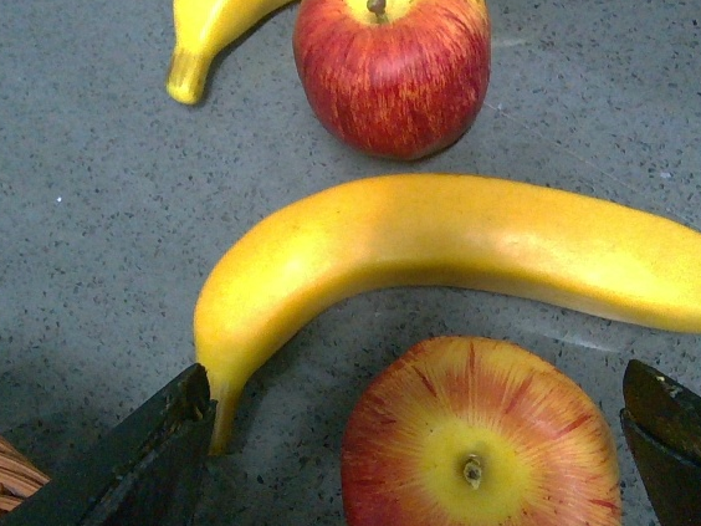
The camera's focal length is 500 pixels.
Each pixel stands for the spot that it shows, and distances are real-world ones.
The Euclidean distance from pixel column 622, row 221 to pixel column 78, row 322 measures two hundred ten millimetres.
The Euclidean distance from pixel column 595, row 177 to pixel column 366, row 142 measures ninety-four millimetres.
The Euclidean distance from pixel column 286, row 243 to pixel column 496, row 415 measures ninety-two millimetres.
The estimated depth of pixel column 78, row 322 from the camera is two hundred eight millimetres.
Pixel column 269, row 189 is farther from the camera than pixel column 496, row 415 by one hundred ten millimetres.
